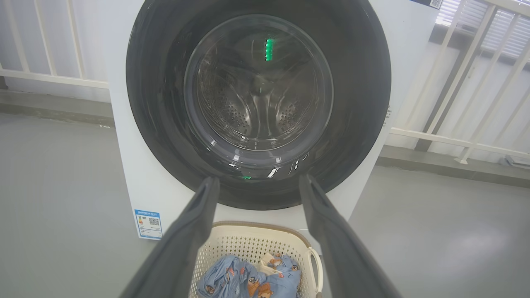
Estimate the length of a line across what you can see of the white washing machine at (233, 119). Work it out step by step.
Actual size: about 60.9 cm
Edges: (114, 119), (393, 119)
Size in the image = 393 - 114 = 279 px
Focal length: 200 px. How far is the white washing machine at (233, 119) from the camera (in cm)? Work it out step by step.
Depth = focal length * actual size / size in the image = 200 * 60.9 / 279 = 43.7 cm
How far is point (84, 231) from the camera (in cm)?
61.4
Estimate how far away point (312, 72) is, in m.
0.402
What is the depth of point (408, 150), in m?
1.570
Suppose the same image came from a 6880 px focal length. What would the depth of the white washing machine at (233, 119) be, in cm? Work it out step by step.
Depth = focal length * actual size / size in the image = 6880 * 60.9 / 279 = 1501.8 cm
